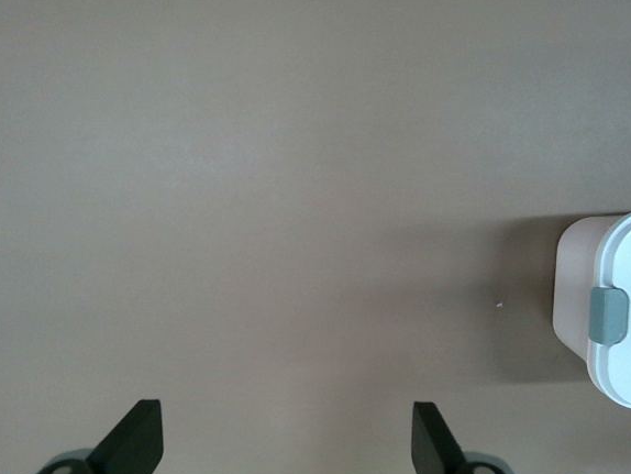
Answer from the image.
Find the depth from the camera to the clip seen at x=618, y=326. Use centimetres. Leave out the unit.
48.1
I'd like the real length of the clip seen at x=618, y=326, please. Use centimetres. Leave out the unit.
6.8
